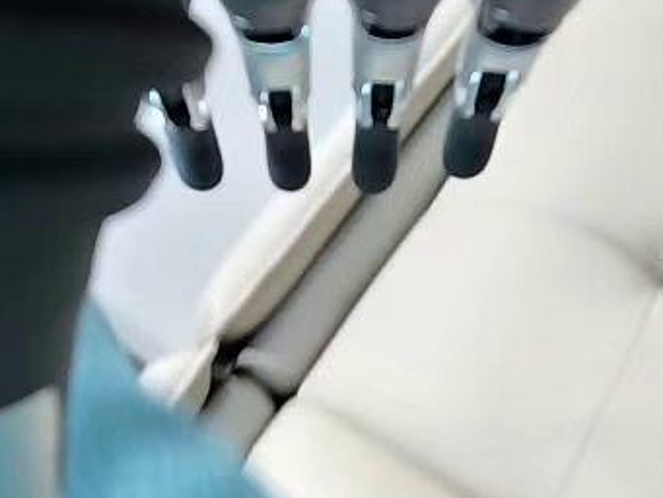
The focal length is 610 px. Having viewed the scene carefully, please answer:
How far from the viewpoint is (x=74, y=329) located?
0.210 ft

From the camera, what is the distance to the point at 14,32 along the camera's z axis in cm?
4.7

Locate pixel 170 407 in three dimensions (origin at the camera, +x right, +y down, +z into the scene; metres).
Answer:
(-0.035, 0.034, 0.131)

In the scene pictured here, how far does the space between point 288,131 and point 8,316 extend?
128 mm

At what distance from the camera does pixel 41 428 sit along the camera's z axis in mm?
64

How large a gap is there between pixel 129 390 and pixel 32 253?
8.3 cm

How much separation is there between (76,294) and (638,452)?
41.0 cm

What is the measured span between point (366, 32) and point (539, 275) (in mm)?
355

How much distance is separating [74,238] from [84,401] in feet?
0.256

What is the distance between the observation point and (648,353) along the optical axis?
41.8cm

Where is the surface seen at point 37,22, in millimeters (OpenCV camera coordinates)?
(-22, -17, 48)

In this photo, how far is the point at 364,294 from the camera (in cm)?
49.6

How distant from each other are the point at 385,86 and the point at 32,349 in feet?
0.423

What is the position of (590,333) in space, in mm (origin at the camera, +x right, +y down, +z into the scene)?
(184, 60, 432)

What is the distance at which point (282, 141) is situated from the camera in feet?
0.591

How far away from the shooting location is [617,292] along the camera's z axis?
0.446 metres

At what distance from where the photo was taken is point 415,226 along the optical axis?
51.5cm

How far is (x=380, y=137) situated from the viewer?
0.610 ft
